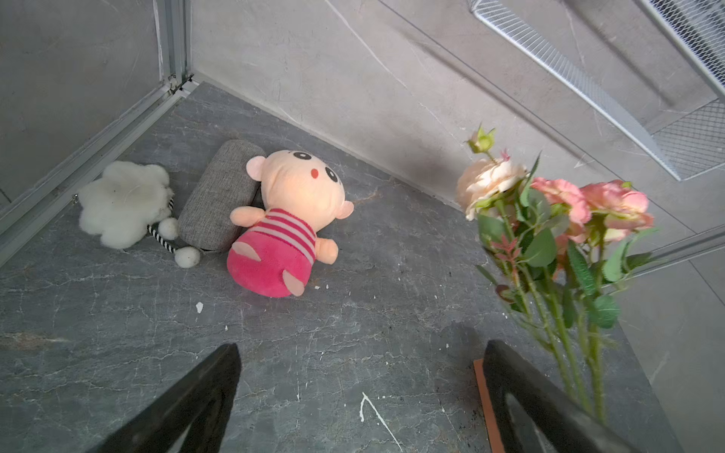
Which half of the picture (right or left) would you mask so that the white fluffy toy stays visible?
Right.
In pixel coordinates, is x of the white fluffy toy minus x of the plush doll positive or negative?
Negative.
